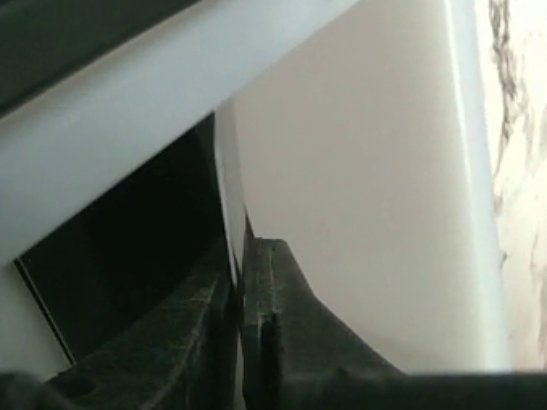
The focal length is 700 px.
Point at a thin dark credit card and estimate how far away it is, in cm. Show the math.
Pixel: (133, 231)
Edges: (48, 311), (215, 185)
Apparent span = sqrt((215 - 48)**2 + (311 - 185)**2) = 209 px
Real span ~ 4.5 cm
Distance = focal length * real span / apparent span = 700 * 4.5 / 209 = 15.1 cm
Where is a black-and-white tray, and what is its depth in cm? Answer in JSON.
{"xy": [75, 141], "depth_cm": 6.6}
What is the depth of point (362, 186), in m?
0.143
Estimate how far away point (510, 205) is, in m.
0.346
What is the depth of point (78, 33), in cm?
6.6
